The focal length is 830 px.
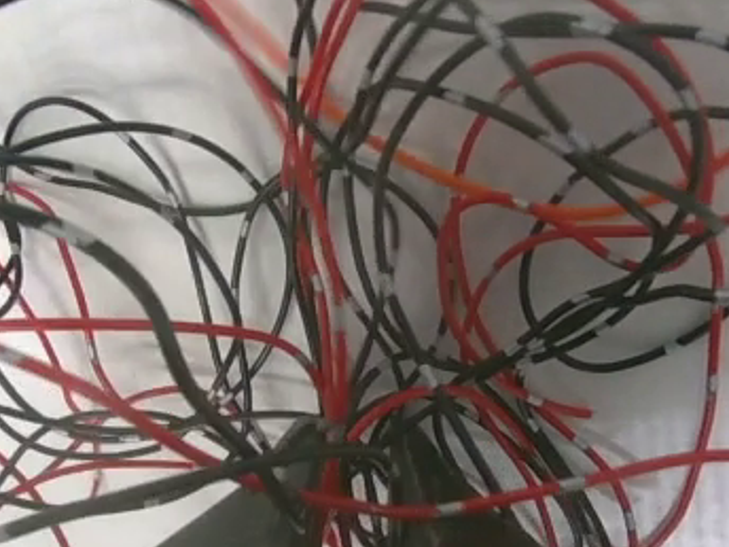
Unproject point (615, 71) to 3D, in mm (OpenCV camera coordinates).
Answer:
(37, -30, 126)

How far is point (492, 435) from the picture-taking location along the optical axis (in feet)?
0.497

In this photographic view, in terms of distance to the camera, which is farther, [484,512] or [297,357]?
[297,357]

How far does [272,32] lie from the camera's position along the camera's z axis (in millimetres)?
151

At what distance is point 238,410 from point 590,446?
0.077 metres

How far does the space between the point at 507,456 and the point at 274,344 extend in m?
0.051

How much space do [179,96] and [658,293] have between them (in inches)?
3.72

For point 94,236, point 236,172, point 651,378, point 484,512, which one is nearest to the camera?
point 484,512

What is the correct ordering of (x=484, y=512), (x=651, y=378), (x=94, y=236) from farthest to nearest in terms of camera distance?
(x=94, y=236) → (x=651, y=378) → (x=484, y=512)

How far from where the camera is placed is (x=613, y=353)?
0.139m

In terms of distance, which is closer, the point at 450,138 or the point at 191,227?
the point at 450,138

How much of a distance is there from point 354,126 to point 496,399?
54mm

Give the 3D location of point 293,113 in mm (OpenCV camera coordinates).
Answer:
(-12, -28, 148)

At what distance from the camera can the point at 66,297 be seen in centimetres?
19.7

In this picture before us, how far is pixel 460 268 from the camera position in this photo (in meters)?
0.146

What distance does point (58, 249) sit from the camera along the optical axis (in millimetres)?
192

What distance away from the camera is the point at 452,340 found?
15.4 cm

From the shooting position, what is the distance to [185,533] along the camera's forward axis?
9.4cm

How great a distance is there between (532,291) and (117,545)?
145 mm

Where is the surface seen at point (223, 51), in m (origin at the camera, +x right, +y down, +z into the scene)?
(-0.025, -0.040, 0.155)

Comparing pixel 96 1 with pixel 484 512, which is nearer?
pixel 484 512

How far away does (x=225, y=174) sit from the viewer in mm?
163
